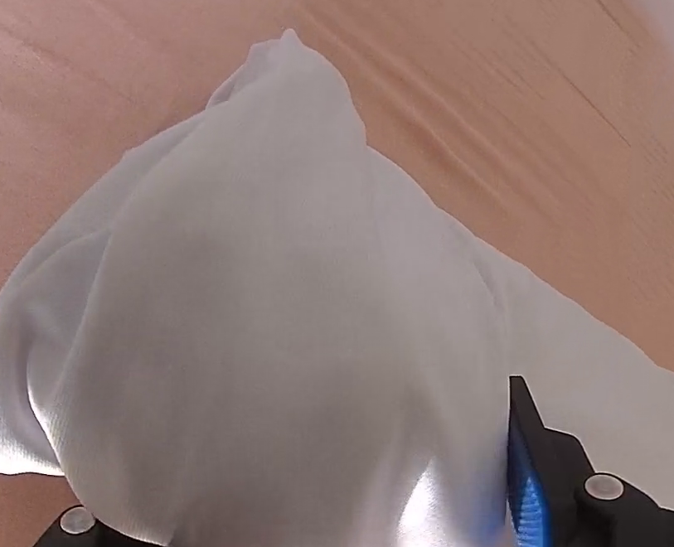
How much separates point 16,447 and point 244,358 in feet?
0.182

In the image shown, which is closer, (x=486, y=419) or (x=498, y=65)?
(x=486, y=419)

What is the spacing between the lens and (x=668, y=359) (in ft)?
0.824

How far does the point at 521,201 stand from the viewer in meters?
0.225

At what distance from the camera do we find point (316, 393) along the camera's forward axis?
77mm

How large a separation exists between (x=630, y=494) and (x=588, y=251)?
0.197m

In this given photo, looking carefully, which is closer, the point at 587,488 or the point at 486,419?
the point at 587,488

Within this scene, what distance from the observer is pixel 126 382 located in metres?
0.071

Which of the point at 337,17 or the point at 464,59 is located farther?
the point at 464,59

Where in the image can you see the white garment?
[254,288]

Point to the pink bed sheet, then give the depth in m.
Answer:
(172, 21), 0.159 m

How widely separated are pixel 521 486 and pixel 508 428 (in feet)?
0.051

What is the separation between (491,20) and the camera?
0.286 meters

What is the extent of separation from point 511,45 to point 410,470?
0.941 feet

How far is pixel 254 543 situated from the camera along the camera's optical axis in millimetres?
69

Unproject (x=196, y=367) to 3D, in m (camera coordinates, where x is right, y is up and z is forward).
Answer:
(-0.021, -0.014, 0.072)

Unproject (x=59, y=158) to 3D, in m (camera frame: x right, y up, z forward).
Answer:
(-0.078, 0.030, 0.124)

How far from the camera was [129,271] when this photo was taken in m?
0.072

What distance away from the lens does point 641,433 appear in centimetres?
17.1
